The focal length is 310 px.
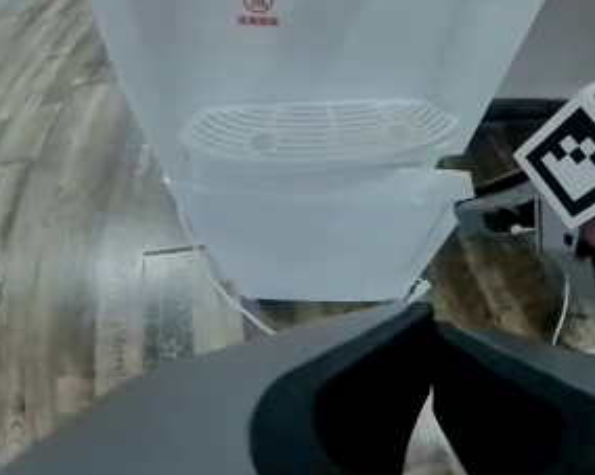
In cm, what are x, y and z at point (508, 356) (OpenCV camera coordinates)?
(5.2, 3.5, 7.1)

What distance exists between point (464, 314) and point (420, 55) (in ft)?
1.868

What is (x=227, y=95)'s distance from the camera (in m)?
0.248

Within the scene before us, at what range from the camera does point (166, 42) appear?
19.5 cm

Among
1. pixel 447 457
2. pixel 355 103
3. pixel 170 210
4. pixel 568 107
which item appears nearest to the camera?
pixel 568 107

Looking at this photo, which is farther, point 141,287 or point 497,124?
point 497,124

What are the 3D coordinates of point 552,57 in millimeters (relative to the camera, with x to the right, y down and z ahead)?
(700, -515, 603)

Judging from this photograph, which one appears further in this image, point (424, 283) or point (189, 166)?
point (424, 283)

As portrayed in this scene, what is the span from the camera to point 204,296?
66.7 cm

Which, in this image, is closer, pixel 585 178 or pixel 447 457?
pixel 585 178

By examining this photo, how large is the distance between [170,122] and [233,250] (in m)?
0.211

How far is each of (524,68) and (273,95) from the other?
0.839 metres

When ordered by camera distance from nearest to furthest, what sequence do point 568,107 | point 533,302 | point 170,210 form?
1. point 568,107
2. point 533,302
3. point 170,210

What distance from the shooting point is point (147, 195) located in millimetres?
775

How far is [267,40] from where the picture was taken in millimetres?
207

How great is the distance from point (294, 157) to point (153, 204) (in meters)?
0.621

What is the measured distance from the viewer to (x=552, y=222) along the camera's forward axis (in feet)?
0.527

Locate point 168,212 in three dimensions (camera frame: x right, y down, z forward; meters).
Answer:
(-0.291, -0.049, 0.752)

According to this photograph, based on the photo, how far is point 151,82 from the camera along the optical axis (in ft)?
0.675

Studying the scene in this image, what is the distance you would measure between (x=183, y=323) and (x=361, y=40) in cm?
60.0

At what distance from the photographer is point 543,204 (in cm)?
16.3

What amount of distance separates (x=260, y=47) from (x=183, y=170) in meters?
0.126

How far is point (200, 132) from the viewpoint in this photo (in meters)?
0.249
